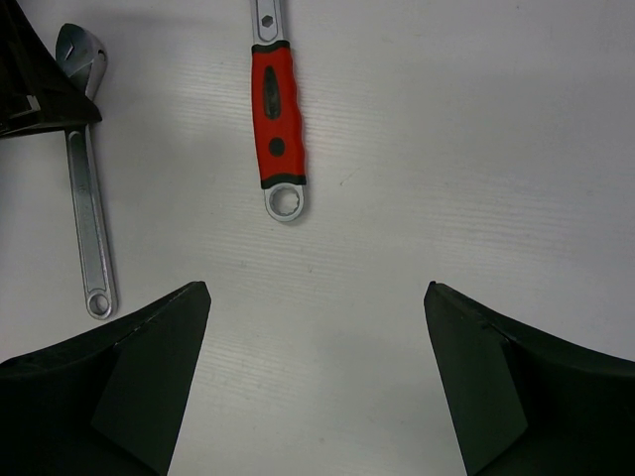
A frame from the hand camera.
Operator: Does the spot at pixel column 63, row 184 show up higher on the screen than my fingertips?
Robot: yes
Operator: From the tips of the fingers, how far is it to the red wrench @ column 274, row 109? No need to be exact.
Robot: 0.18 m
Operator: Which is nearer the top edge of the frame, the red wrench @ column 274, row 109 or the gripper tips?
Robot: the red wrench @ column 274, row 109
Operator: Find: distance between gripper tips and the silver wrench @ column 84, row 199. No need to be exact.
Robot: 0.26 m
